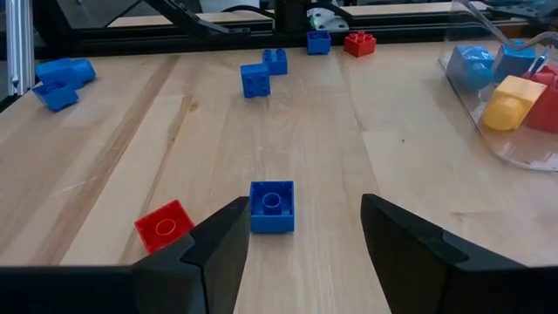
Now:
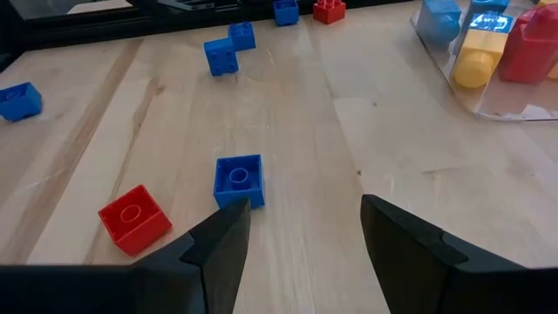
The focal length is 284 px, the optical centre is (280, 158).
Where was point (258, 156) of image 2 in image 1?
[291, 183]
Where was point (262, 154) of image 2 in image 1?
[294, 181]
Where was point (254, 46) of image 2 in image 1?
[286, 72]
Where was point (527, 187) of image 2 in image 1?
out of view
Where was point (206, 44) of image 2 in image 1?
[242, 67]
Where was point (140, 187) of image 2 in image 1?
[176, 201]
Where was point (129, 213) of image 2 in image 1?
[164, 226]
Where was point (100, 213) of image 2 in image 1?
[136, 223]
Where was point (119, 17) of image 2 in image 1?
[158, 33]
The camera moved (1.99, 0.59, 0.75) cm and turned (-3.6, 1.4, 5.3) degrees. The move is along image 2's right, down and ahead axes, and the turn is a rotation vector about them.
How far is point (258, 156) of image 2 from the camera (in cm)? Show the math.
Same point in image 1: (291, 183)
Lens distortion: small
Without the rotation = (291, 183) rotated by (3.6, -1.4, -5.3) degrees = (285, 164)
Shift in x = 285 - 258 = 27 px
Pixels from centre = 285 - 280 = 5 px
Depth = (focal length × move right - pixels from centre × move ahead) / shift = (284 × 1.99 - 5 × 0.75) / 27 = (565.16 - 3.75) / 27 = 561.41 / 27 = 20.8 cm
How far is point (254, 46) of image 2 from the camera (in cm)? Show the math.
Same point in image 1: (286, 72)
Lens distortion: small
Without the rotation = (286, 72) rotated by (3.6, -1.4, -5.3) degrees = (270, 52)
Shift in x = 270 - 254 = 16 px
Pixels from centre = 270 - 280 = -10 px
Depth = (focal length × move right - pixels from centre × move ahead) / shift = (284 × 1.99 - (-10) × 0.75) / 16 = (565.16 - (-7.5)) / 16 = 572.66 / 16 = 35.8 cm
